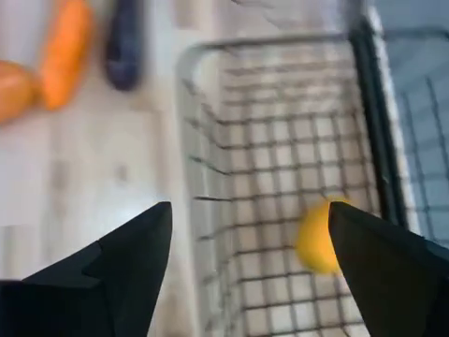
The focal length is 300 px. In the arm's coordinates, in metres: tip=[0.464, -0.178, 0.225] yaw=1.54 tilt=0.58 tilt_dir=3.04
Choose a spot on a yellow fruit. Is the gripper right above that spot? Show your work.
Yellow fruit: at (315, 249)
Where the gripper would land: (229, 228)
Error right in the picture ≈ 0.078 m
Error up in the picture ≈ -0.020 m
Picture right, in the arm's axes = (cos(yaw), sin(yaw)) = (cos(1.54), sin(1.54)) = (0.031, 1.000)
Picture up, in the arm's axes = (-sin(yaw), cos(yaw)) = (-1.000, 0.031)
Move = error right · picture right + error up · picture up = 0.078 · (0.031, 1.000) + (-0.020) · (-1.000, 0.031) = (0.022, 0.077) m
Target = tip + move = (0.464, -0.178) + (0.022, 0.077) = (0.486, -0.101) m
Length of the move = √(0.022² + 0.077²) = 0.080 m
Lined up (within 0.02 m)? 0.080 ≥ 0.02, so no
